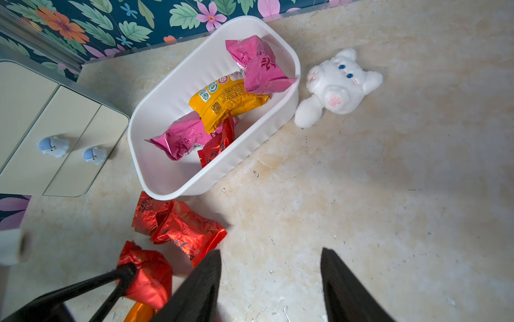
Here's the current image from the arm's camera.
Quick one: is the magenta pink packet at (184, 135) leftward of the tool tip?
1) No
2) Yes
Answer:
2
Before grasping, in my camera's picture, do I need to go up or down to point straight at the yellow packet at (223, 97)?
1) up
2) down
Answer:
1
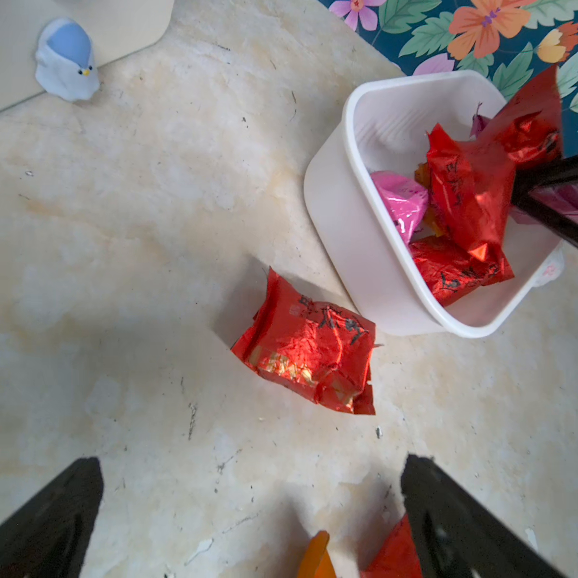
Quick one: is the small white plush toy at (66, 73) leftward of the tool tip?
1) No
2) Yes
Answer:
2
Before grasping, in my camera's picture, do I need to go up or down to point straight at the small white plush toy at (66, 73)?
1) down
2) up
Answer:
2
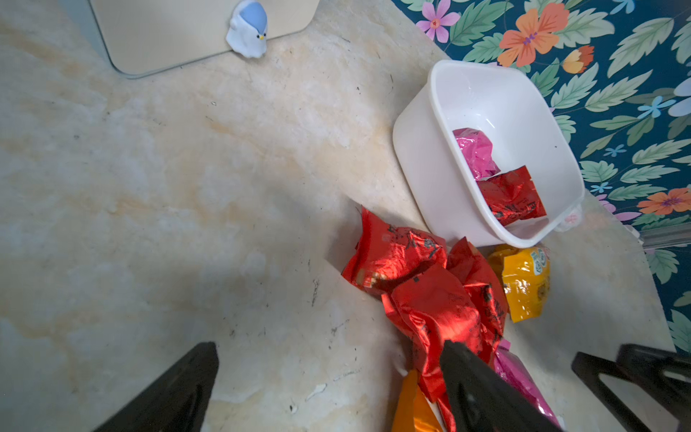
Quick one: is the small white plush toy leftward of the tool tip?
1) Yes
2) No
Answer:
1
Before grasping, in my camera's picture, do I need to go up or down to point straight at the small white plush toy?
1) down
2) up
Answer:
2
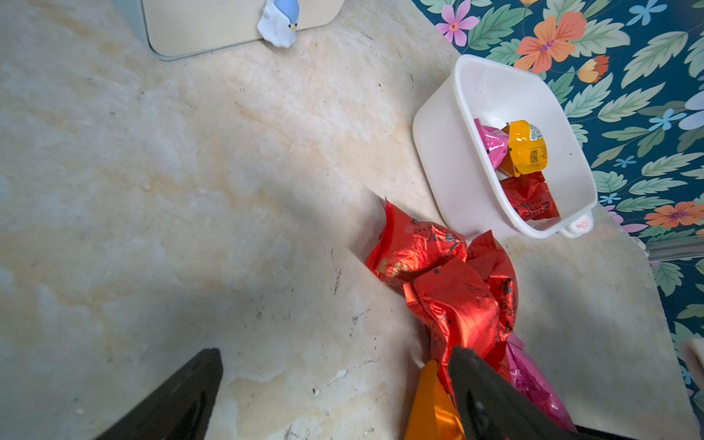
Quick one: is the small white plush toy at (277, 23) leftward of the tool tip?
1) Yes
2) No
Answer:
1
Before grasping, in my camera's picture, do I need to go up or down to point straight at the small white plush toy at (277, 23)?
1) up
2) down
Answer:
1
